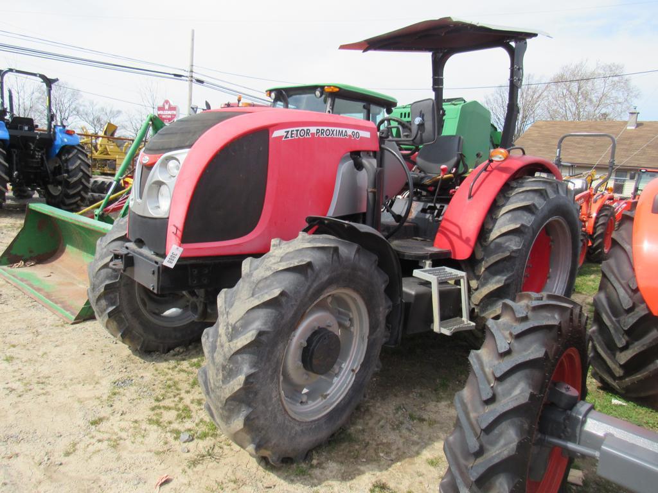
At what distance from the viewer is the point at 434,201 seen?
393 centimetres

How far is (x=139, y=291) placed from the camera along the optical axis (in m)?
3.55

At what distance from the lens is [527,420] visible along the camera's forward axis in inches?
69.6

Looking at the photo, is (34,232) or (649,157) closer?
(34,232)

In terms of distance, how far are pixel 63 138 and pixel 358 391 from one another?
29.7 feet

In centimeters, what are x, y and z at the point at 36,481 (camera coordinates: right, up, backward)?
(-139, -111, -233)

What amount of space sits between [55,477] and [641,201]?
348 cm

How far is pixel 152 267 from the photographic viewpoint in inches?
103

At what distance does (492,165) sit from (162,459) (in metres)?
2.87

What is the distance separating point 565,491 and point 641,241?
52.8 inches

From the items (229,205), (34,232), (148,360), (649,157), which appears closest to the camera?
(229,205)

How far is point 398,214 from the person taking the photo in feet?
12.2

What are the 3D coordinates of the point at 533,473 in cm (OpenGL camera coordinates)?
(80, -89, -192)

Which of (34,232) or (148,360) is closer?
(148,360)

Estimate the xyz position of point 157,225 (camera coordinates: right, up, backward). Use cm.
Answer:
(-92, 11, -263)

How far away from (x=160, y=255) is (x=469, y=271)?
202 centimetres

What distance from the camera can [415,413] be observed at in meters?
3.07

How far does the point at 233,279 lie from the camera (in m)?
2.83

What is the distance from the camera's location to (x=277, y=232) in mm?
2822

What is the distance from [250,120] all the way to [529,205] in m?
1.97

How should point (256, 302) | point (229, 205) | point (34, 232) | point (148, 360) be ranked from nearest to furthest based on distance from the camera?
point (256, 302)
point (229, 205)
point (148, 360)
point (34, 232)

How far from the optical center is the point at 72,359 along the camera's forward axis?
3547mm
